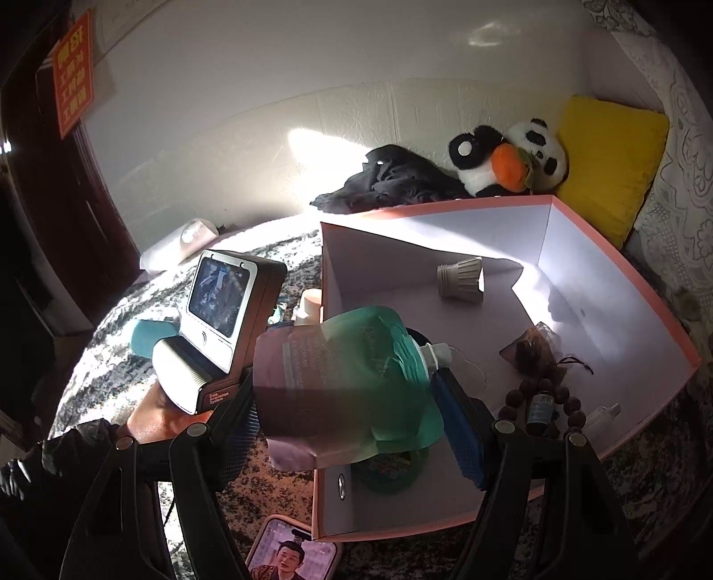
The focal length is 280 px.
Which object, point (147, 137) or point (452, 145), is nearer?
point (452, 145)

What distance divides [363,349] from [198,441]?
70 millimetres

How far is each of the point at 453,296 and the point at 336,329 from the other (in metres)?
0.261

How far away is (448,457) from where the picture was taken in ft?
0.673

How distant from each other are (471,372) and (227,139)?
76.5 centimetres

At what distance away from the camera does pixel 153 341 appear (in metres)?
0.343

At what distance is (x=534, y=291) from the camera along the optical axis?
33.0 centimetres

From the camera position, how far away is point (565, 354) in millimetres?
245

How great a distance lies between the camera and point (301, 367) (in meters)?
0.102

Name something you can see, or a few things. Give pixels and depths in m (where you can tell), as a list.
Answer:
- dark mesh pouch (533, 346)
- small white bottle (602, 415)
- green-and-pink spouted refill pouch (343, 384): 0.097 m

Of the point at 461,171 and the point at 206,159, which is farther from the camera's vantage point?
the point at 206,159

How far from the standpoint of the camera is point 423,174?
1.870 ft

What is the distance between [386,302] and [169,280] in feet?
1.714

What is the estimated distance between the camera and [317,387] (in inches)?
3.80

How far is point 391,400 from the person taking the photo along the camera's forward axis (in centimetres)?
9.7

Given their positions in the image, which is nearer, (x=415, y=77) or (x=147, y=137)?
(x=415, y=77)

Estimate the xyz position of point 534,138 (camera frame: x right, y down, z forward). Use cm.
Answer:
(39.9, -35.3, 41.1)

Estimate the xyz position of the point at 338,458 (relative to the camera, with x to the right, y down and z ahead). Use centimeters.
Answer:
(-0.4, 6.1, 9.4)
